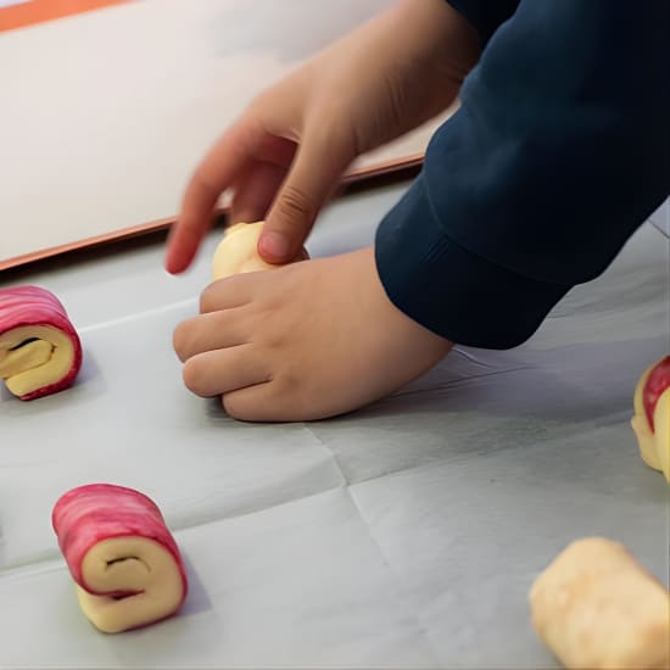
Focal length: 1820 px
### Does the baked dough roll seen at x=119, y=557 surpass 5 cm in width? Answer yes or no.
No.

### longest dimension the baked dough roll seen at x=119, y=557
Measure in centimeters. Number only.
4.6

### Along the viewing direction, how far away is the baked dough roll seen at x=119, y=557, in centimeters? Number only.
53.7

